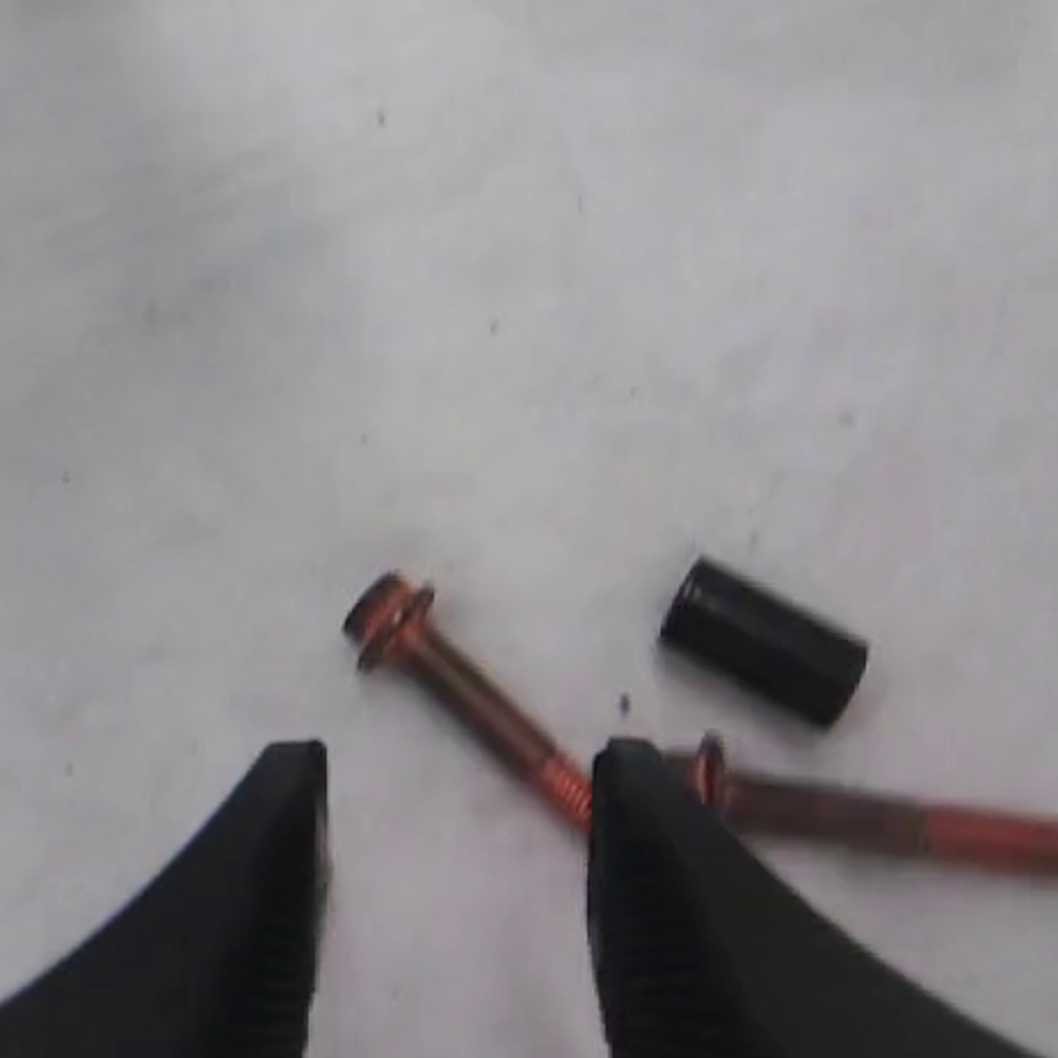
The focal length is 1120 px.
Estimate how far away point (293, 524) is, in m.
0.224
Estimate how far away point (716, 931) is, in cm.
8.2
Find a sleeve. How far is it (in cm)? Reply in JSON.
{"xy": [764, 643], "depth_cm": 20.0}
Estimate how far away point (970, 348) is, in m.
0.223
